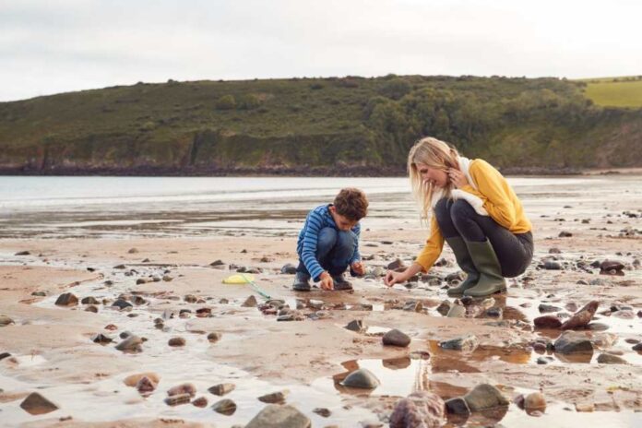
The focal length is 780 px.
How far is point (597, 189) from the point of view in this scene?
44969 millimetres

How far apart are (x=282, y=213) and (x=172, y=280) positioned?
633 inches

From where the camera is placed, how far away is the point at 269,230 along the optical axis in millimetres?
18500

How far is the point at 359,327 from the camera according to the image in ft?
21.0

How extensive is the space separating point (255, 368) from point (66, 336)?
1.84m

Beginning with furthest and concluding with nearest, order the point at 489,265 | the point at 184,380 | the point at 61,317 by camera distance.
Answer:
the point at 489,265
the point at 61,317
the point at 184,380

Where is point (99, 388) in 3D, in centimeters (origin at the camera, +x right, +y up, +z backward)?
(-130, -103, -456)

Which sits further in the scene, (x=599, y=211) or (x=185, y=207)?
(x=185, y=207)

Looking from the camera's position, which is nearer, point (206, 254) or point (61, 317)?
point (61, 317)

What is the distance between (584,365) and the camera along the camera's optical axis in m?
5.05

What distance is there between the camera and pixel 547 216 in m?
21.6

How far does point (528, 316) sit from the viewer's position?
6.96m

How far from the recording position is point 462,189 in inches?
318

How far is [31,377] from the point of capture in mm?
4809

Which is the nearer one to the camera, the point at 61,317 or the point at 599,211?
the point at 61,317

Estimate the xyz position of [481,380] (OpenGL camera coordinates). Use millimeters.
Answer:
(970, -1004, -4676)

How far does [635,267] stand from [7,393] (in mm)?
8380

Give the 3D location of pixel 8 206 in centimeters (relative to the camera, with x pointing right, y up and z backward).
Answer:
(-1362, 34, -3384)

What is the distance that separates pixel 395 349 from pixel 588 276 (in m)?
4.75

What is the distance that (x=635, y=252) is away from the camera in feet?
40.8

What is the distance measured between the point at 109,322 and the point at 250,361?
6.75 feet

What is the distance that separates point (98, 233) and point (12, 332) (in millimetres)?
12036

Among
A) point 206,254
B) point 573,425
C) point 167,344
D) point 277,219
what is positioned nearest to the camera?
point 573,425
